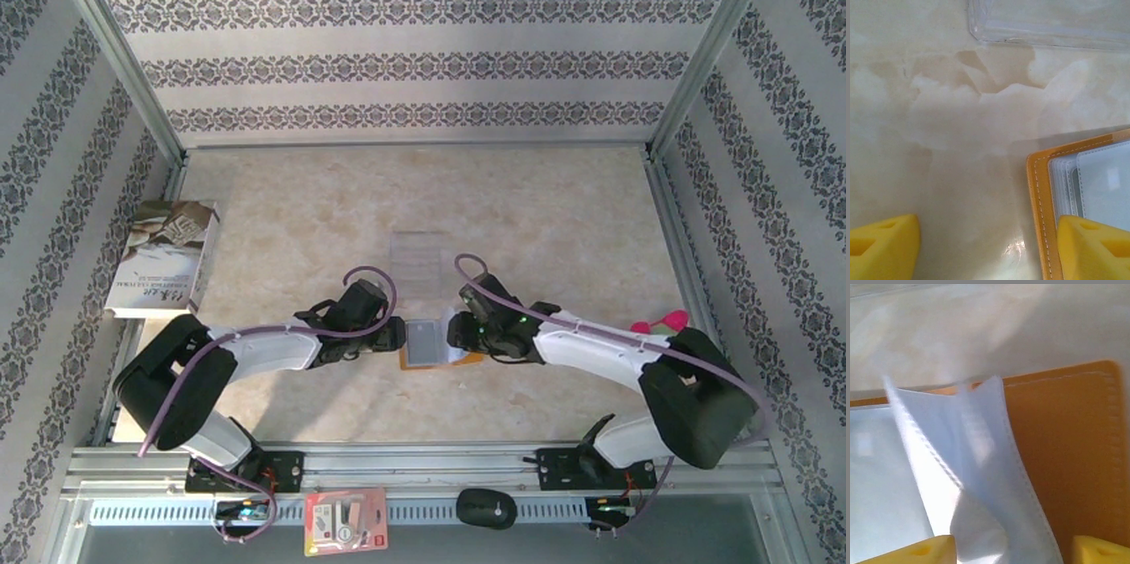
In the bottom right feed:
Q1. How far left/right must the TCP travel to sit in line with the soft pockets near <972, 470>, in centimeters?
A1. left by 1.5cm

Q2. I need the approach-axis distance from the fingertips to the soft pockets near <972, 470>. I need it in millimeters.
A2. roughly 28mm

